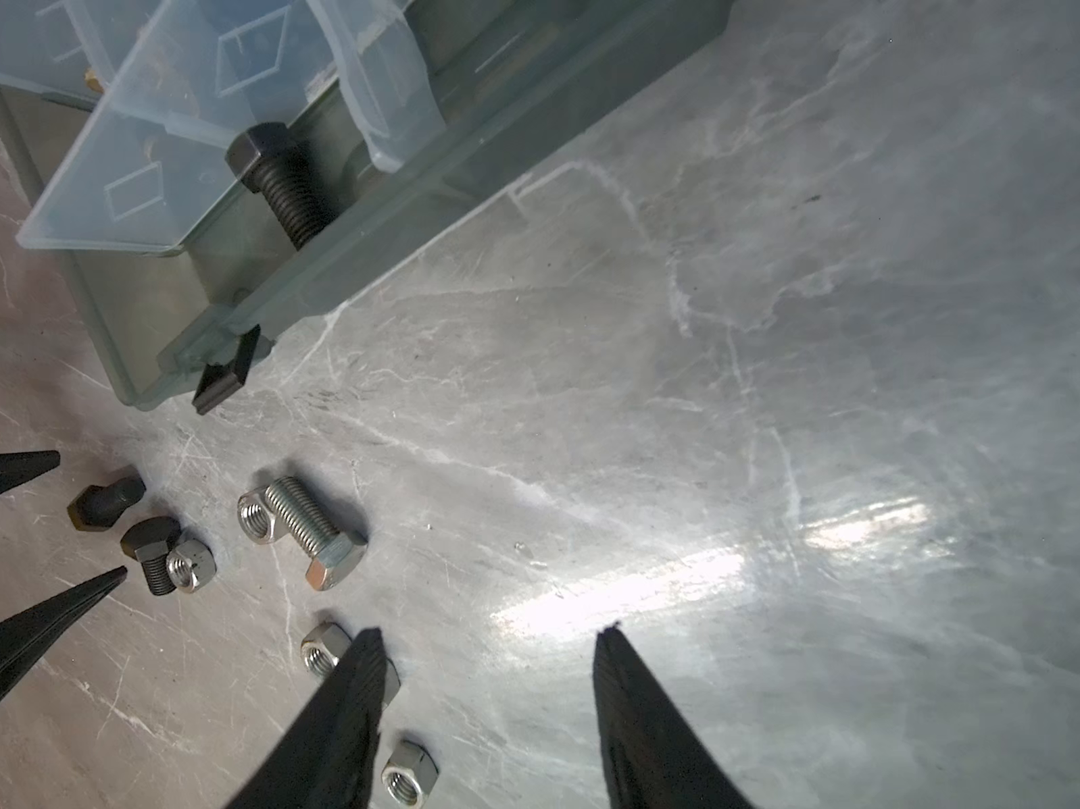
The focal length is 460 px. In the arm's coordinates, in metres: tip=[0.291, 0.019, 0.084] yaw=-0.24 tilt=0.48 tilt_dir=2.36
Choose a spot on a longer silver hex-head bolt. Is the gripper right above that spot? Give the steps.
Longer silver hex-head bolt: pixel (310, 526)
Spot straight below the gripper: (580, 504)
Offset right in the picture ≈ -0.116 m
Offset up in the picture ≈ -0.026 m
Picture right, in the arm's axes = (cos(yaw), sin(yaw)) = (cos(-0.24), sin(-0.24)) = (0.971, -0.238)
Picture up, in the arm's axes = (-sin(yaw), cos(yaw)) = (0.238, 0.971)
Move = offset right × picture right + offset up × picture up = -0.116 × (0.971, -0.238) + (-0.026) × (0.238, 0.971) = (-0.119, 0.002) m
Goal = tip + move = (0.291, 0.019) + (-0.119, 0.002) = (0.172, 0.021) m
Distance to move = √((-0.119)² + 0.002²) = 0.119 m
Lined up (within 0.02 m)? 0.119 ≥ 0.02, so no
